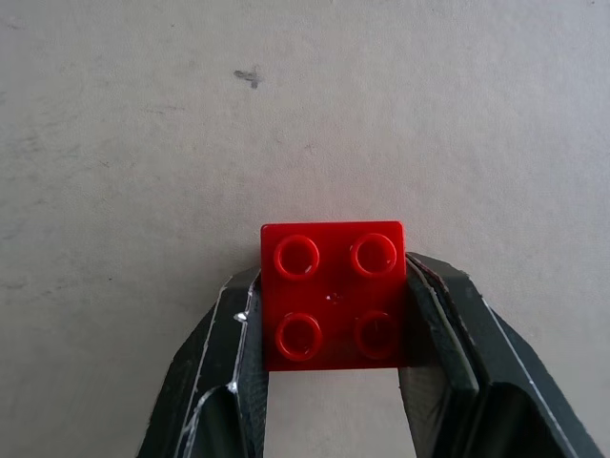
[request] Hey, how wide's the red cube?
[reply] Approximately 3.0 centimetres
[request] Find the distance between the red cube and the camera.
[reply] Approximately 7.9 centimetres
